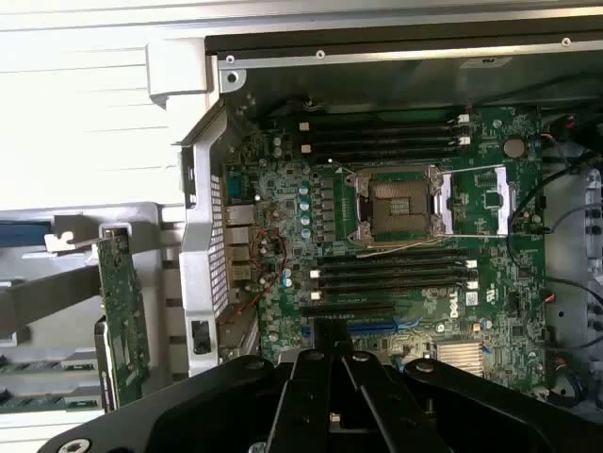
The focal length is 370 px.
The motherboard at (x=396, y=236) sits 35 centimeters from the camera.
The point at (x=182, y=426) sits 9 centimeters from the camera.
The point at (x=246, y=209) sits 33 centimeters from the camera.
